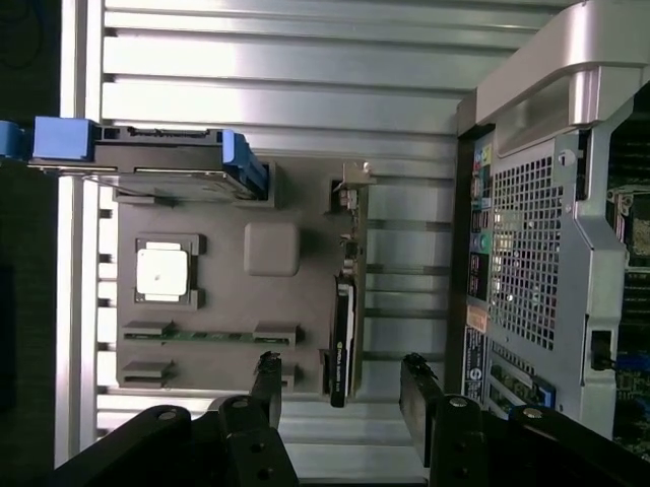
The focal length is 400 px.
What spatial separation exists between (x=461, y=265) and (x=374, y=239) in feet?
0.26

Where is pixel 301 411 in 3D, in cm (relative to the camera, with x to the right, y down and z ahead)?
(-2.1, 14.9, 36.3)

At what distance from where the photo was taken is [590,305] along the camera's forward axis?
0.19 metres

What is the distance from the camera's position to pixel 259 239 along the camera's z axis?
21.1cm

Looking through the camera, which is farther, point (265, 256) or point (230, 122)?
point (230, 122)

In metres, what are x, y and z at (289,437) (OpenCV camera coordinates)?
(-0.031, 0.174, 0.363)

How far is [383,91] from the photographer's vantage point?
0.35 meters

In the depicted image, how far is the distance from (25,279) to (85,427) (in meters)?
1.11

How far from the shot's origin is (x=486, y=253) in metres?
0.31

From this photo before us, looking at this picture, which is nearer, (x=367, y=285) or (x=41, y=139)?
(x=41, y=139)

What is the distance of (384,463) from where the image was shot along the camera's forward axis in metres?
0.36

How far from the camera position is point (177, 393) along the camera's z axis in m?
0.36

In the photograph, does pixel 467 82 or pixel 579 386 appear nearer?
pixel 579 386

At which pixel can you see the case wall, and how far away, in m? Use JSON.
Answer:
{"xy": [528, 255], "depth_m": 0.250}

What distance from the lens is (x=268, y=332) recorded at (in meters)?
0.33

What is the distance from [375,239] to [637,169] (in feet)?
0.76

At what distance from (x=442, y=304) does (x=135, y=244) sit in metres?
0.27

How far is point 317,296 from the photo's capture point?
354 mm

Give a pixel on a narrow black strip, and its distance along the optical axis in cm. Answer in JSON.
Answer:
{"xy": [344, 329], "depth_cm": 27.8}
